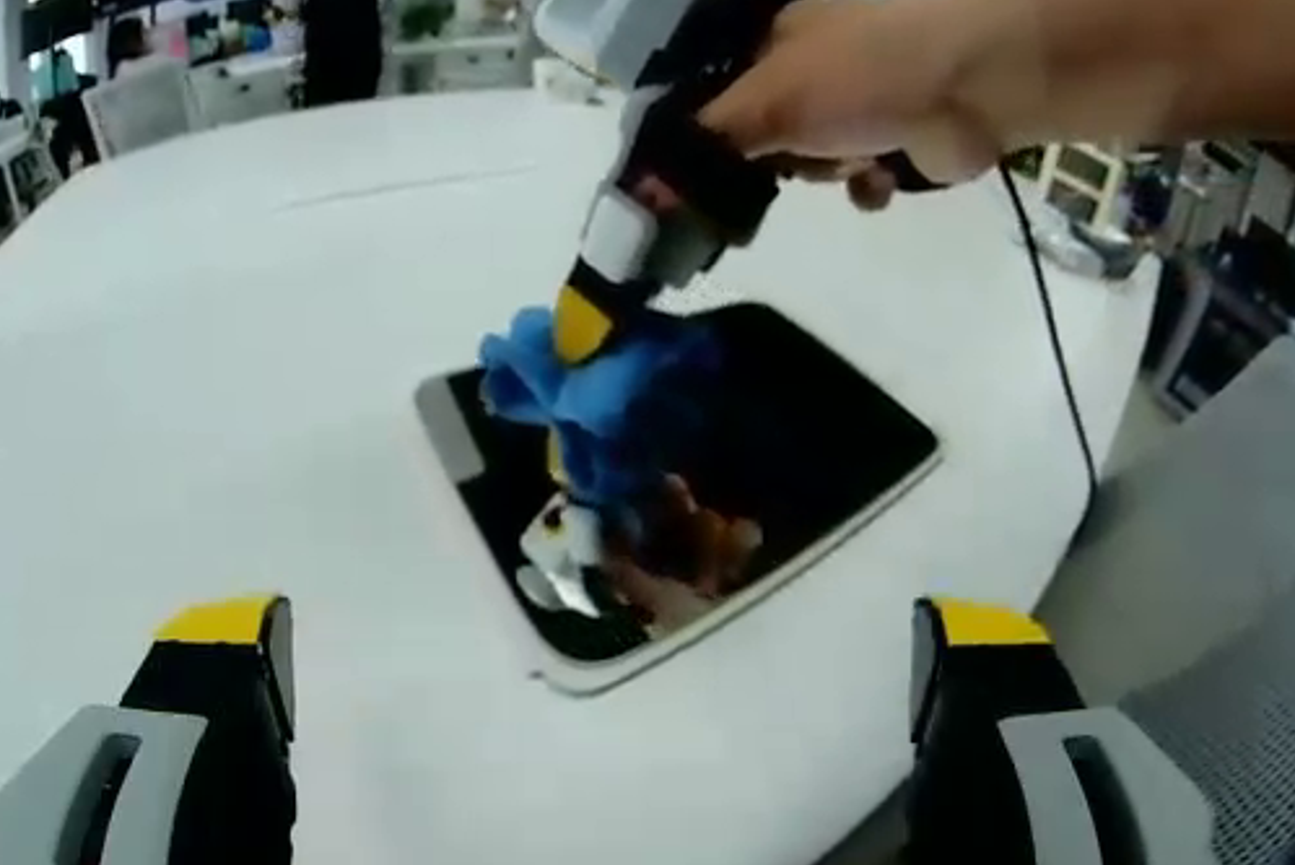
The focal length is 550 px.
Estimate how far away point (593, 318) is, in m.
0.22
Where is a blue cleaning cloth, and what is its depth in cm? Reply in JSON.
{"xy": [624, 411], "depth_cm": 21.3}
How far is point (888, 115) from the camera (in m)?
0.13
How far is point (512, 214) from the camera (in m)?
0.47
